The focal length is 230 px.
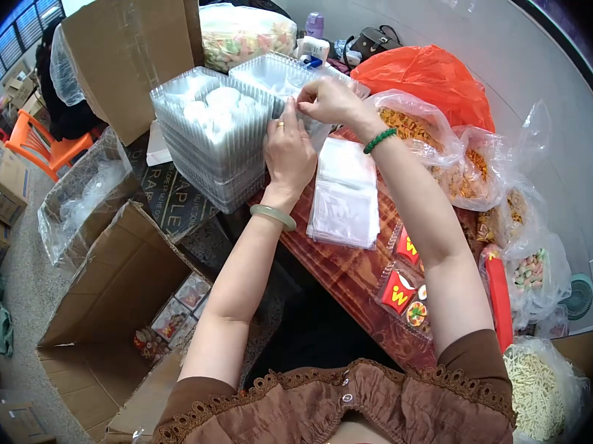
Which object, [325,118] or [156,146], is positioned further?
[156,146]

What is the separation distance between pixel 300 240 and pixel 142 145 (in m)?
0.541

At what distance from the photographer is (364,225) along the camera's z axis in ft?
1.677

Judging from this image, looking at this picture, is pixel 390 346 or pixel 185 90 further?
pixel 390 346

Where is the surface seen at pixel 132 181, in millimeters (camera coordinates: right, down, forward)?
(-667, -169, 738)

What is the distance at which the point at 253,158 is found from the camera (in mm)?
382

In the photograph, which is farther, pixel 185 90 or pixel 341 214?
pixel 341 214

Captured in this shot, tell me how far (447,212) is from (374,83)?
0.575 m

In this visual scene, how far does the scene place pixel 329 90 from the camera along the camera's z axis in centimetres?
27.5

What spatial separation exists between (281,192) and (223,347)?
22.3cm

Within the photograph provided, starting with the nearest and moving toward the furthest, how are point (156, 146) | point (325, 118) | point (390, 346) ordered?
point (325, 118), point (390, 346), point (156, 146)

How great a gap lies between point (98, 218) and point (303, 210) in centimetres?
84.3

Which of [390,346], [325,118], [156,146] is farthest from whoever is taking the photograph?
[156,146]

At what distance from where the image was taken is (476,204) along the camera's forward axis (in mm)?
471

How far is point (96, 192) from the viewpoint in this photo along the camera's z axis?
825 mm

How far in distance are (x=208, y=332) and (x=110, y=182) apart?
3.523ft

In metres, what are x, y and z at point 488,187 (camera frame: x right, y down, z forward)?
(0.528, -0.097, 0.453)

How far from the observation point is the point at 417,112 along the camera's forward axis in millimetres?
464

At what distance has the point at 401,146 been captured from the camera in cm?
24.6

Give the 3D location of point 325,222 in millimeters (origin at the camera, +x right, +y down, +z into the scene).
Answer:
(64, 1, 506)

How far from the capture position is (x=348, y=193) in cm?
54.3

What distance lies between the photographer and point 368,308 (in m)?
0.446

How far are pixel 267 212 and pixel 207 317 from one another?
17.2 centimetres
